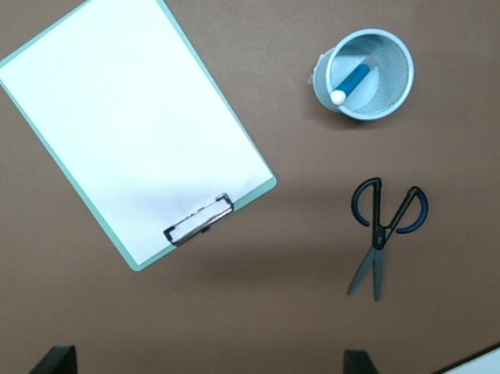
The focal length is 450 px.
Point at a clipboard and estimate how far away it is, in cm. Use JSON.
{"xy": [112, 88], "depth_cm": 55.2}
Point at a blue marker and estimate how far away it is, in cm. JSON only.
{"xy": [338, 95], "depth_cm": 44.3}
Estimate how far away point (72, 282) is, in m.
0.598
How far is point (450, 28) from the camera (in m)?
0.541
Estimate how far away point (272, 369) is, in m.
0.620
